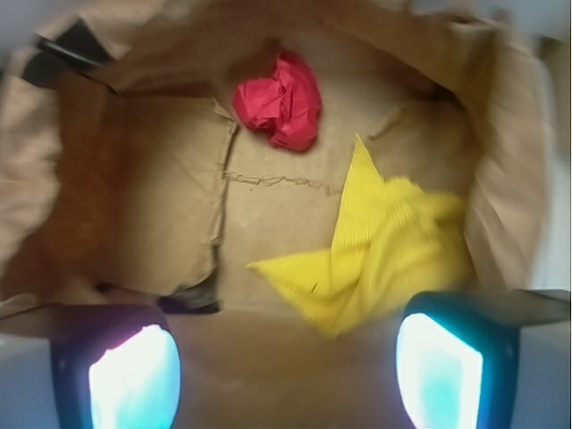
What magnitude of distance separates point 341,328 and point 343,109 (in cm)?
14.9

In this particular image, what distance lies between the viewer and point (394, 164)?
0.20 m

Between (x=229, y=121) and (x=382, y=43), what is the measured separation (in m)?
0.11

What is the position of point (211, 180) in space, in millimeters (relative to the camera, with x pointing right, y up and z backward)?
(-45, 29, -219)

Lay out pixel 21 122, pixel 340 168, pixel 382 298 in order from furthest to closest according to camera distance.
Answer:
pixel 340 168 > pixel 382 298 > pixel 21 122

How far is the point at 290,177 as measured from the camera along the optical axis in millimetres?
216

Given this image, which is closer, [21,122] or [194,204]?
[21,122]

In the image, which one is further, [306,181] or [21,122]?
[306,181]

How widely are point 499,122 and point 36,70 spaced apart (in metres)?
0.20

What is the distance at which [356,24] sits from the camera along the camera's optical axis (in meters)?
0.15

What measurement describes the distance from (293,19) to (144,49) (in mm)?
98

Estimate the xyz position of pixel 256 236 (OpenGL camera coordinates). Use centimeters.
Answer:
(-1.1, -1.3, -21.8)

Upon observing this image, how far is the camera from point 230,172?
0.716ft

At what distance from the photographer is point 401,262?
6.86 inches

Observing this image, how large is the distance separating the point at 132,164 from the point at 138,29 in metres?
0.10

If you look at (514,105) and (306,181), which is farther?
(306,181)

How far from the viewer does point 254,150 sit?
217 millimetres

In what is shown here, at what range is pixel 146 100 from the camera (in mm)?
218

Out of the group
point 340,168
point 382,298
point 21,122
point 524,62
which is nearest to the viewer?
point 524,62

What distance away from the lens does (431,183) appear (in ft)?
0.66

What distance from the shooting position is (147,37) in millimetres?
173

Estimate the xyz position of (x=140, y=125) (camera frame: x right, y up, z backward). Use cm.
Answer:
(-10.0, 7.1, -22.1)

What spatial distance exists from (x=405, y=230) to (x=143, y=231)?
184mm
